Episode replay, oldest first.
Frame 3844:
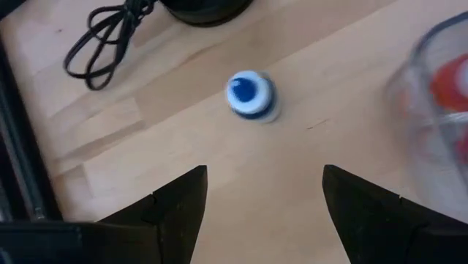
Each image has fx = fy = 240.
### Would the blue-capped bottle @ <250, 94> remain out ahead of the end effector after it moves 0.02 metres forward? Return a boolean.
true

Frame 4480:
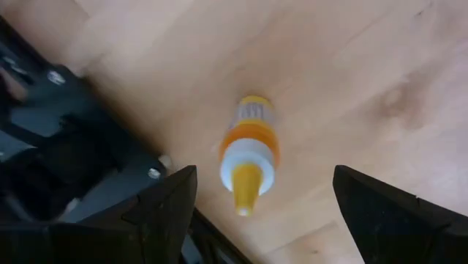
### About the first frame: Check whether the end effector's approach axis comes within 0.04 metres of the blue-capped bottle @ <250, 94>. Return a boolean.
true

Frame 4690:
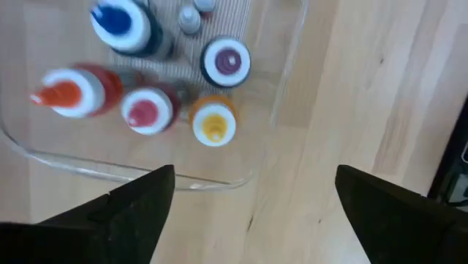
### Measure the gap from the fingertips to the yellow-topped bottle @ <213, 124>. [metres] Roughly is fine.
That's about 0.07 metres.

